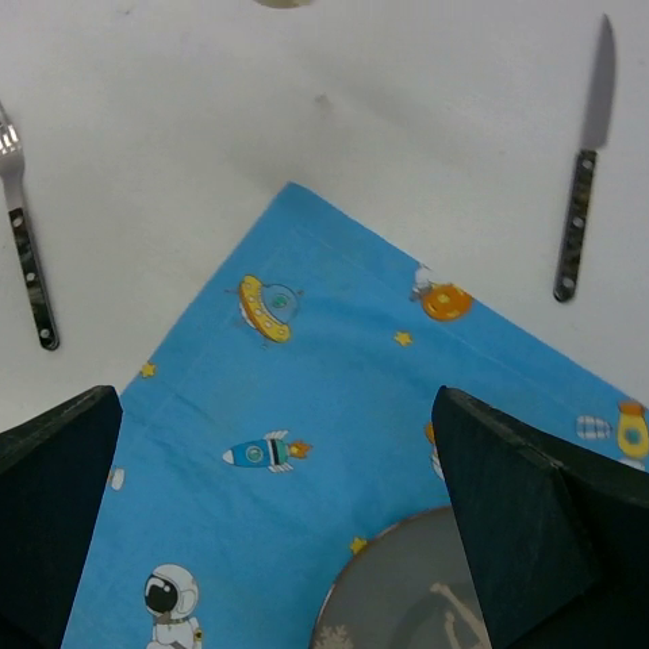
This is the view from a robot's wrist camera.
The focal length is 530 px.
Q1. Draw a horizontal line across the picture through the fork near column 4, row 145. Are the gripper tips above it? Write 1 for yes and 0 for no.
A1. 0.

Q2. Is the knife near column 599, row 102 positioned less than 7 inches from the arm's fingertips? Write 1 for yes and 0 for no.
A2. 0

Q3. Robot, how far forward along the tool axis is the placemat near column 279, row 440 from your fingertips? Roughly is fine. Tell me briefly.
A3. Something like 4 inches.

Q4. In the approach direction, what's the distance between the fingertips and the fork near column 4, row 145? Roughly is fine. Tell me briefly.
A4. 12 inches forward.

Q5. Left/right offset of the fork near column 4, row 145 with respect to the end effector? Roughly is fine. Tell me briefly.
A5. It's 9 inches to the left.

